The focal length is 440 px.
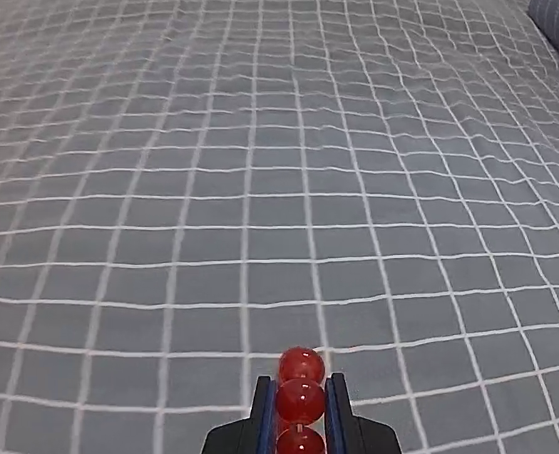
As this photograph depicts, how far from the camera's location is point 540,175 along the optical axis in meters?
0.44

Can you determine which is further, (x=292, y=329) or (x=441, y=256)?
(x=441, y=256)

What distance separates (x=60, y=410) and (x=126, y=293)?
9.4 centimetres

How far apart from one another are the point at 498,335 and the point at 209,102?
1.251ft

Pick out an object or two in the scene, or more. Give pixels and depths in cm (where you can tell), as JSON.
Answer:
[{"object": "grey checked bedspread", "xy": [301, 141], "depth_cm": 43.6}, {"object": "red bead bracelet", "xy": [299, 433]}]

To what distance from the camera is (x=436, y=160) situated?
0.44 metres

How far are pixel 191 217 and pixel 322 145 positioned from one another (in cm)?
16.1

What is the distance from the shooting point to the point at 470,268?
324 mm

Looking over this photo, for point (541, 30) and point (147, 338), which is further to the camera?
point (541, 30)

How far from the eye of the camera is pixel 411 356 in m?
0.26

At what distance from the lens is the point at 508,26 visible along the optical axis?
764 mm

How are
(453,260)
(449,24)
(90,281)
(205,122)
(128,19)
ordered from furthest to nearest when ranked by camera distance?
(449,24) → (128,19) → (205,122) → (453,260) → (90,281)

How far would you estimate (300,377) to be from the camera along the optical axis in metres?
0.12

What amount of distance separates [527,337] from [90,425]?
299 mm

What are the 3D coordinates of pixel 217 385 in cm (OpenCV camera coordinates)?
(-3.7, 9.1, 24.1)

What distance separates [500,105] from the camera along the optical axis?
0.55 metres

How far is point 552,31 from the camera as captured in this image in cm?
74.2

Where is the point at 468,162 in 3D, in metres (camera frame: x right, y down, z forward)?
(0.203, -0.075, 0.441)
